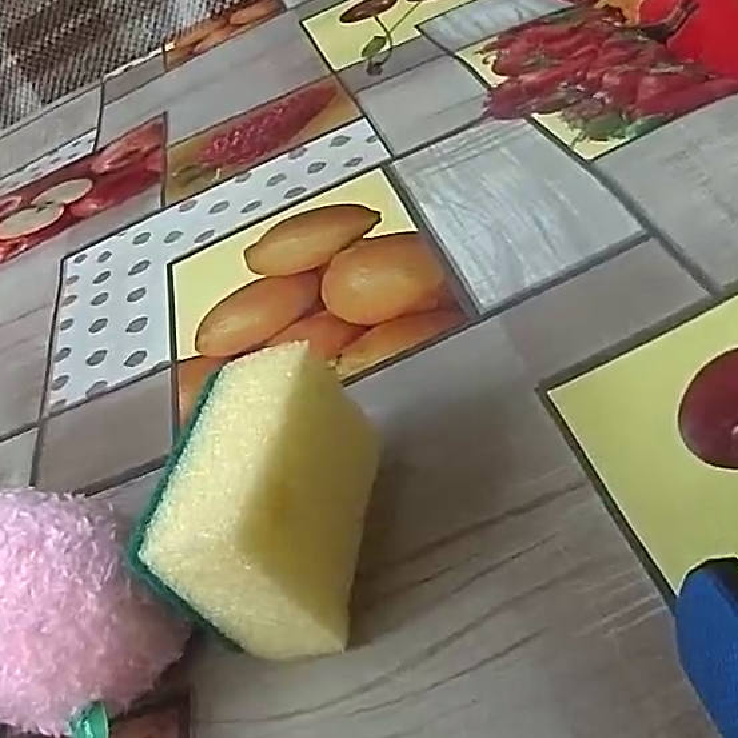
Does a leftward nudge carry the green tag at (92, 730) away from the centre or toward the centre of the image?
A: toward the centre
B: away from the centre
B

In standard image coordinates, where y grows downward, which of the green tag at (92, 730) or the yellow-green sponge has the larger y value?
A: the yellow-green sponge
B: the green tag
B

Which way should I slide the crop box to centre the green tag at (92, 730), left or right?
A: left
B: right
A

